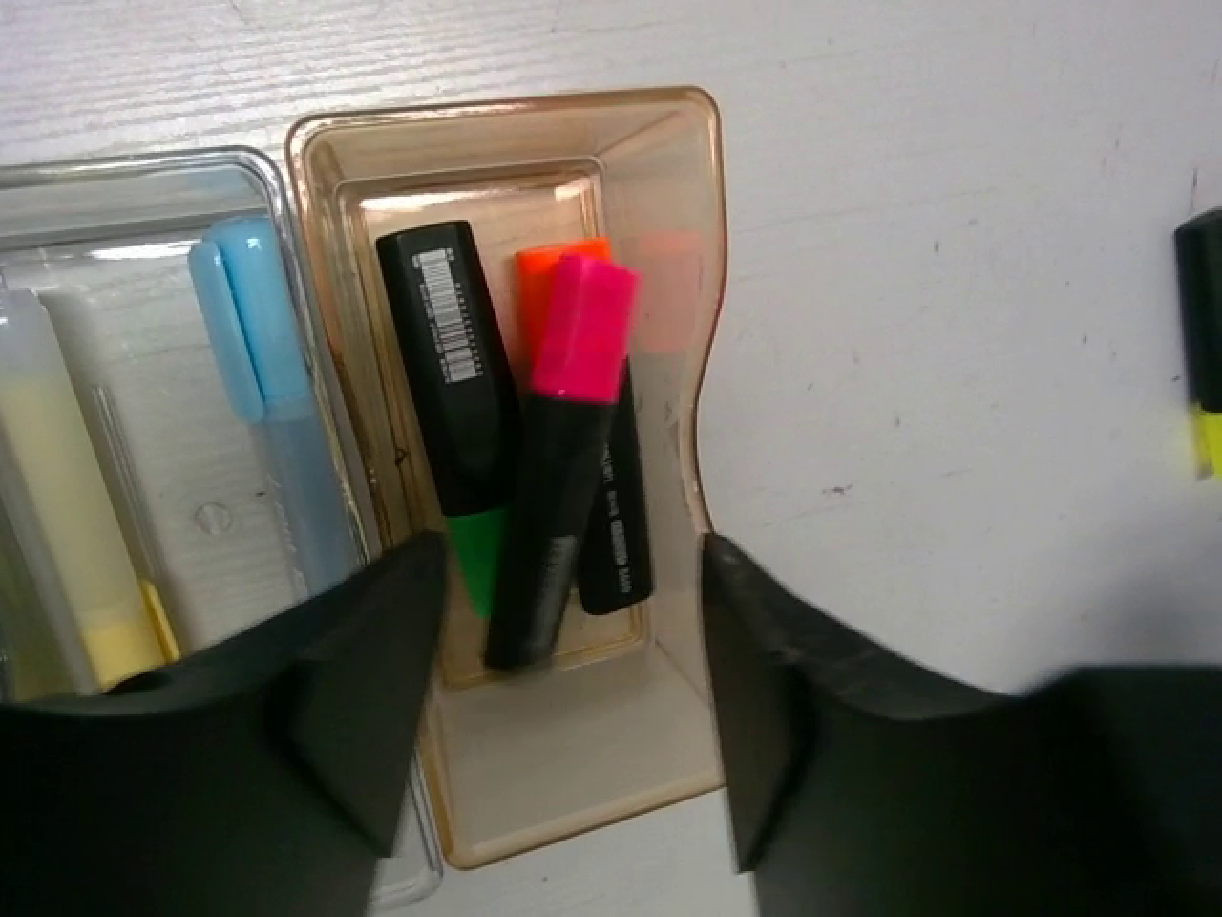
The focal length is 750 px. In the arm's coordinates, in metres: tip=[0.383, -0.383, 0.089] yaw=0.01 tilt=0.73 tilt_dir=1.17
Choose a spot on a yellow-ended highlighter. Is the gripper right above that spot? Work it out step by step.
Yellow-ended highlighter: at (44, 430)
Where the gripper would land: (519, 496)
Gap right in the picture ≈ -0.104 m
Gap up in the picture ≈ 0.021 m
Picture right, in the arm's axes = (cos(yaw), sin(yaw)) = (cos(0.01), sin(0.01)) = (1.000, 0.010)
Picture up, in the arm's axes = (-sin(yaw), cos(yaw)) = (-0.010, 1.000)
Move = gap right × picture right + gap up × picture up = -0.104 × (1.000, 0.010) + 0.021 × (-0.010, 1.000) = (-0.104, 0.020) m
Goal = tip + move = (0.383, -0.383) + (-0.104, 0.020) = (0.279, -0.363) m
Distance to move = √((-0.104)² + 0.020²) = 0.106 m
Lined up (within 0.02 m)? 0.106 ≥ 0.02, so no
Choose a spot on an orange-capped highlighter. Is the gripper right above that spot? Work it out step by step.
Orange-capped highlighter: at (613, 564)
Where the gripper would land: (519, 496)
Gap right in the picture ≈ 0.030 m
Gap up in the picture ≈ -0.026 m
Picture right, in the arm's axes = (cos(yaw), sin(yaw)) = (cos(0.01), sin(0.01)) = (1.000, 0.010)
Picture up, in the arm's axes = (-sin(yaw), cos(yaw)) = (-0.010, 1.000)
Move = gap right × picture right + gap up × picture up = 0.030 × (1.000, 0.010) + (-0.026) × (-0.010, 1.000) = (0.030, -0.026) m
Goal = tip + move = (0.383, -0.383) + (0.030, -0.026) = (0.413, -0.409) m
Distance to move = √(0.030² + (-0.026)²) = 0.040 m
Lined up (within 0.02 m)? 0.040 ≥ 0.02, so no
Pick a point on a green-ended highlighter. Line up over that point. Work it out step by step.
Green-ended highlighter: at (455, 363)
Where the gripper would land: (519, 496)
Gap right in the picture ≈ -0.013 m
Gap up in the picture ≈ 0.032 m
Picture right, in the arm's axes = (cos(yaw), sin(yaw)) = (cos(0.01), sin(0.01)) = (1.000, 0.010)
Picture up, in the arm's axes = (-sin(yaw), cos(yaw)) = (-0.010, 1.000)
Move = gap right × picture right + gap up × picture up = -0.013 × (1.000, 0.010) + 0.032 × (-0.010, 1.000) = (-0.013, 0.032) m
Goal = tip + move = (0.383, -0.383) + (-0.013, 0.032) = (0.370, -0.351) m
Distance to move = √((-0.013)² + 0.032²) = 0.035 m
Already lined up (within 0.02 m)? 0.035 ≥ 0.02, so no
